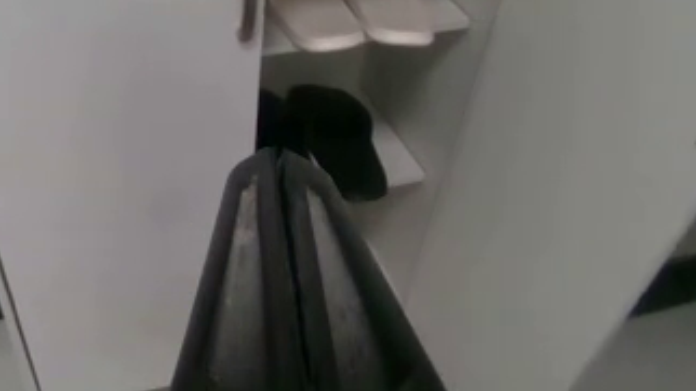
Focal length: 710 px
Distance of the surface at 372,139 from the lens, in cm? 81.6cm
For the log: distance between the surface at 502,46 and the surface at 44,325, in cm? 48.0cm
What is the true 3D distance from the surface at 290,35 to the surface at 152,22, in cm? 16.9cm
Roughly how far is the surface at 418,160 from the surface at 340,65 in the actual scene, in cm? 16.4cm
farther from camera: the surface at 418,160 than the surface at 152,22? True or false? True
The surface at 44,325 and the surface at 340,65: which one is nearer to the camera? The surface at 44,325
